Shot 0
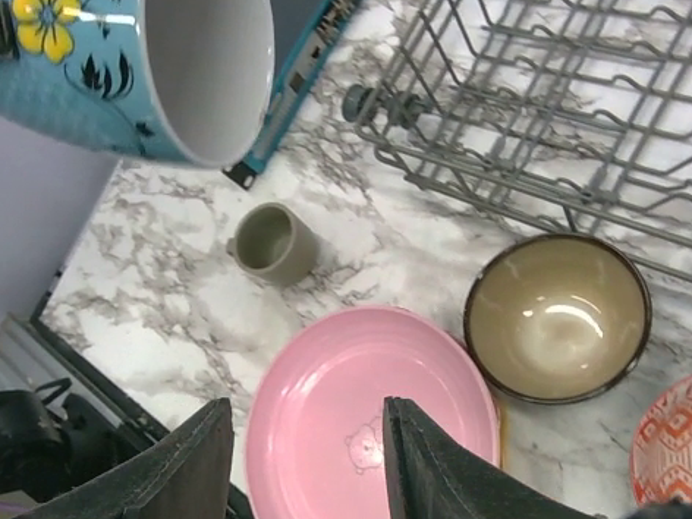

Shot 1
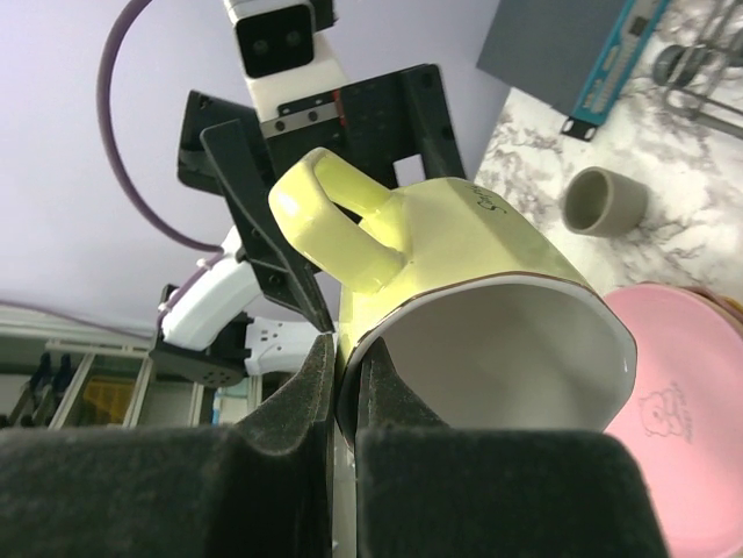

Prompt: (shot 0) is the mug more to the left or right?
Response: left

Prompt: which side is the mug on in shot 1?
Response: right

